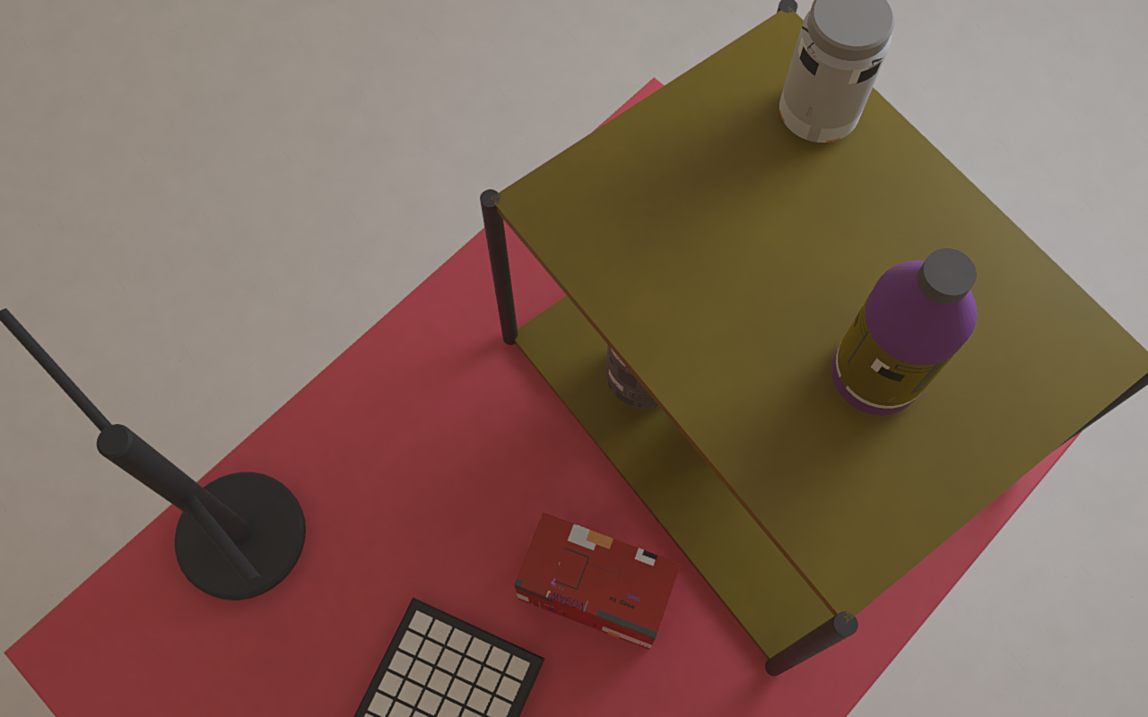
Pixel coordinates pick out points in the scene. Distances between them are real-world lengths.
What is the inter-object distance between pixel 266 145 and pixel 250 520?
1.454 meters

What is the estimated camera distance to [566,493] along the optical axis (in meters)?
0.999

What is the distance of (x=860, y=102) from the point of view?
78.0 centimetres

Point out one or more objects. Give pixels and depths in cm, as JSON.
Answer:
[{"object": "bottle", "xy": [906, 332], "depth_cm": 63.3}, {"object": "box", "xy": [596, 581], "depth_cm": 89.2}]

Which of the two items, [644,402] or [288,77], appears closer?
[644,402]

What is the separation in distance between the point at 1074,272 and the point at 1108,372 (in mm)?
1530

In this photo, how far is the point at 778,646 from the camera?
0.936m

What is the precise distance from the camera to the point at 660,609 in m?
0.883

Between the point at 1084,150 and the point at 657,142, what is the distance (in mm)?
1765

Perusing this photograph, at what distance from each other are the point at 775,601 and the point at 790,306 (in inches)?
12.35

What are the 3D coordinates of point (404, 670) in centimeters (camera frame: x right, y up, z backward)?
(-14.7, -27.2, -92.3)

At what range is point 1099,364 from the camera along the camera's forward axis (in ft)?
2.475

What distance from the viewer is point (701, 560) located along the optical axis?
0.965 m

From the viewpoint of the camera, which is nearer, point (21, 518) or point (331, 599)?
point (331, 599)

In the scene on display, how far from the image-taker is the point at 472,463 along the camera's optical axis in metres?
1.010

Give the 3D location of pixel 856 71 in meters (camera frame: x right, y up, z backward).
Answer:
(0.196, 0.200, -0.736)

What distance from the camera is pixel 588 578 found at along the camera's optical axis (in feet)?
2.929
